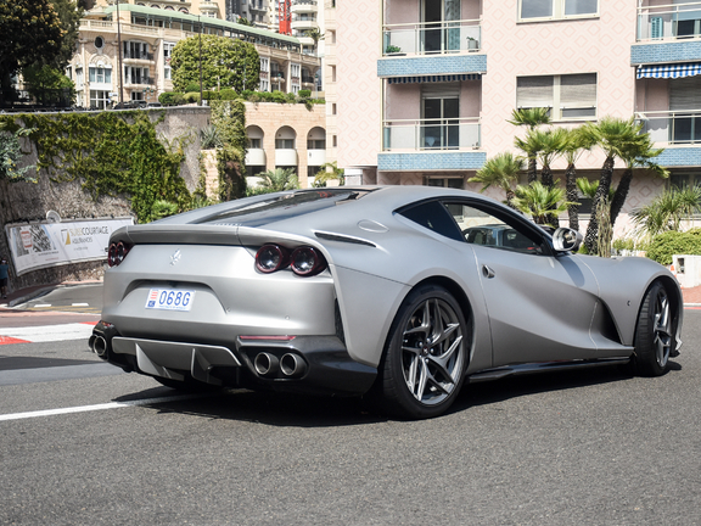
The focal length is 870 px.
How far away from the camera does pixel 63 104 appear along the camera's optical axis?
197ft

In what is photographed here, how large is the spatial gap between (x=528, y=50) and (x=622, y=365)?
2692 cm

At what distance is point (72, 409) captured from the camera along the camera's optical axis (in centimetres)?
521

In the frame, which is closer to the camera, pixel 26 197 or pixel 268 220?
pixel 268 220

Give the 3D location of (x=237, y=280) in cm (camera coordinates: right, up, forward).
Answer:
(-58, -9, 452)

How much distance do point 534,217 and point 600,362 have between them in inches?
678

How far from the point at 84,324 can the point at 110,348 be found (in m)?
8.20

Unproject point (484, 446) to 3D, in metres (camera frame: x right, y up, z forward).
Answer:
(0.67, -0.92, 4.37)

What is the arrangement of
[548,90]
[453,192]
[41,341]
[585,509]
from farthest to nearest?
[548,90] > [41,341] > [453,192] > [585,509]

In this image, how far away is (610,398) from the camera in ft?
18.8

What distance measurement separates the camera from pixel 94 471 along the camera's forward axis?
3840 mm

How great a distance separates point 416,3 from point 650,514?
32768 mm

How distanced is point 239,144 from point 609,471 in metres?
53.4

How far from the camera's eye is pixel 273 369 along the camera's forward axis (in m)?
4.39

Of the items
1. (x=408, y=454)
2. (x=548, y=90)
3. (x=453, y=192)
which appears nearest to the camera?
(x=408, y=454)

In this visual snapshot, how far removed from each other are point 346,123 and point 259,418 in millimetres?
31449

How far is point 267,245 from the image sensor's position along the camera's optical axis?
4.53 m

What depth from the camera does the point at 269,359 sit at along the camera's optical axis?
4374 mm

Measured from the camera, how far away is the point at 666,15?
1213 inches

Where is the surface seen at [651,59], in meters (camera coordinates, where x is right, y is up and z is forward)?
(10.48, 7.09, 30.35)

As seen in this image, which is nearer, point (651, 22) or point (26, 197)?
point (651, 22)

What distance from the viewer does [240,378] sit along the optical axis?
15.0ft

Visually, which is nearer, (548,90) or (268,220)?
(268,220)
